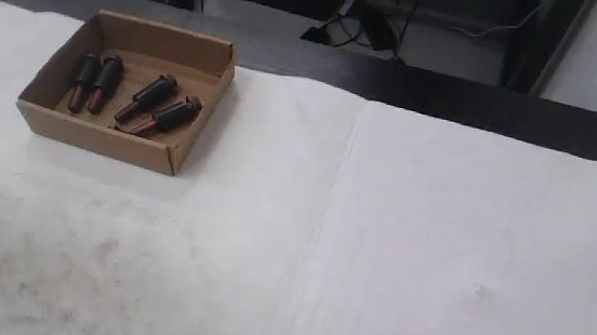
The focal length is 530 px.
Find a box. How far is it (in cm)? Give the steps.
Pixel: (95, 139)
Edges: (47, 61), (213, 113)
Span in pixels = sqrt((213 - 47)^2 + (113 - 61)^2) = 174 px
True span: about 16.8 cm
Depth = focal length * true span / span in pixels = 530 * 16.8 / 174 = 51.2 cm
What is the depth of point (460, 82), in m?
0.567
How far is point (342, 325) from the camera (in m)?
0.406
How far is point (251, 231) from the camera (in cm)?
45.4
